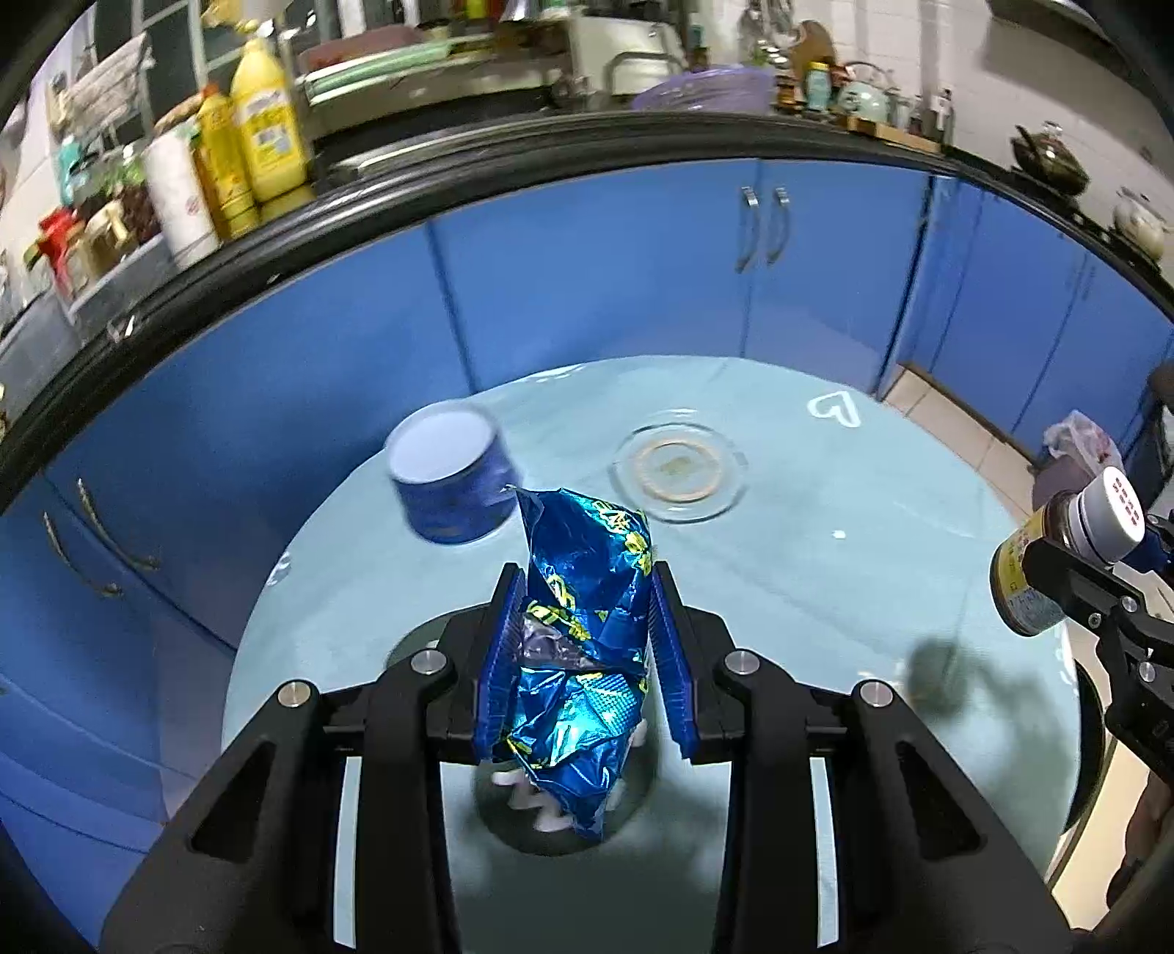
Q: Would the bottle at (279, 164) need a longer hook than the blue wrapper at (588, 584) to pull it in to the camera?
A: yes
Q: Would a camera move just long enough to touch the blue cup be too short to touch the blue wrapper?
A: no
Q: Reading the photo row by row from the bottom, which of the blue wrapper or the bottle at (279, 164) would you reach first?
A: the blue wrapper
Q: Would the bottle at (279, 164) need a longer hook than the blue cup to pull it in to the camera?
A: yes
